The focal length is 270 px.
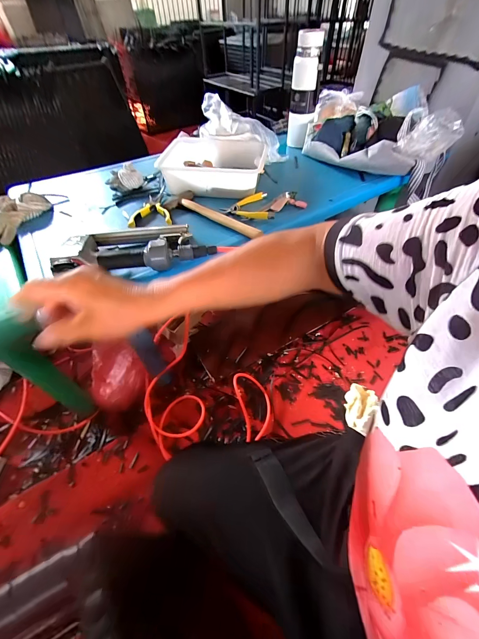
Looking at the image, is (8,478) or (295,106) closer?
(8,478)

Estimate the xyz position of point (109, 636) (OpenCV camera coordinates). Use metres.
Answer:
(-0.068, 0.165, 0.139)

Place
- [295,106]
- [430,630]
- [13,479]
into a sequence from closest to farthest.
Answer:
[430,630] < [13,479] < [295,106]

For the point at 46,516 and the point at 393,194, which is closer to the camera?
the point at 46,516

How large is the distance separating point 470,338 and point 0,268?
0.759m

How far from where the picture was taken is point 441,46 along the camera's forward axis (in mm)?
763

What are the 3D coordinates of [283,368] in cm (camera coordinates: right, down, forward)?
(15.1, 17.0, 92.7)

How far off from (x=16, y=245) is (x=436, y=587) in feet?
2.777

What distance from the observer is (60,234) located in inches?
24.01

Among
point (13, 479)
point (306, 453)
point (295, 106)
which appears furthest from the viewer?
point (295, 106)

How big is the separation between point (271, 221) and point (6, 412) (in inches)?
40.07

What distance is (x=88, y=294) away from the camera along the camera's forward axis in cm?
24.3

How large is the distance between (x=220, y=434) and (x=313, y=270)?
0.655 meters

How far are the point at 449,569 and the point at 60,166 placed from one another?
1808 mm

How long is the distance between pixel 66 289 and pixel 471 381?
0.317 metres

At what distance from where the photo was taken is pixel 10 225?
2.018ft

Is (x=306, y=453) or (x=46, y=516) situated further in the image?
(x=46, y=516)

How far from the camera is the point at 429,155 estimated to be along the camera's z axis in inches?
27.30

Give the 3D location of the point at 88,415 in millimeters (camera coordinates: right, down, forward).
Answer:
(-479, 303, 847)

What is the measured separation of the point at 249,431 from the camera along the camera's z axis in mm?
798

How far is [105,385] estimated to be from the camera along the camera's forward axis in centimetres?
83.0

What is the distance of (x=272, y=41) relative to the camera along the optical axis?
6.182ft

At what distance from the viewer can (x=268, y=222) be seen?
24.04 inches
